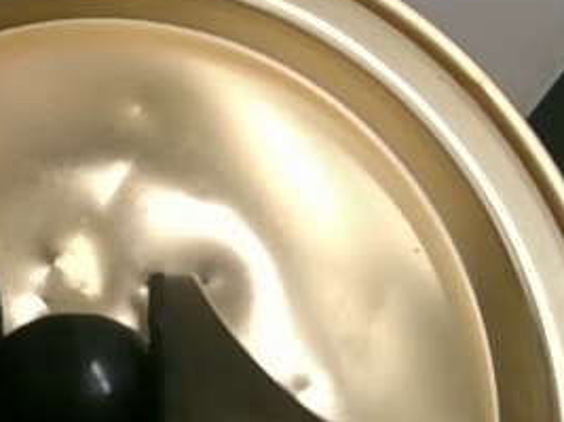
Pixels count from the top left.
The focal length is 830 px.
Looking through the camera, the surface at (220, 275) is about 14.0 centimetres away.
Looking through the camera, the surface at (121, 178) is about 14.0 centimetres away.
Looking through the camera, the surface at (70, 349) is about 11.5 centimetres away.
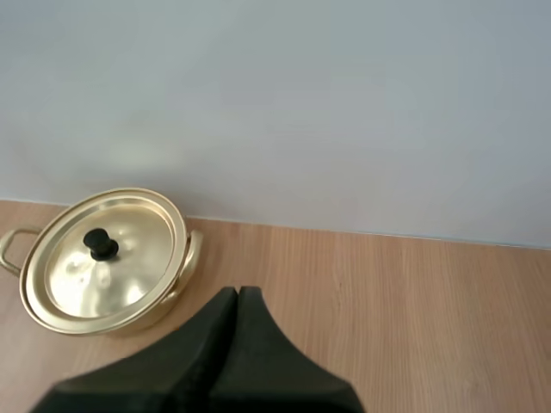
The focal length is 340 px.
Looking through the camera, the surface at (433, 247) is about 41.7 centimetres away.
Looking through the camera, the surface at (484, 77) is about 24.7 centimetres away.
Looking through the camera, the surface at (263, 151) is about 34.2 centimetres away.
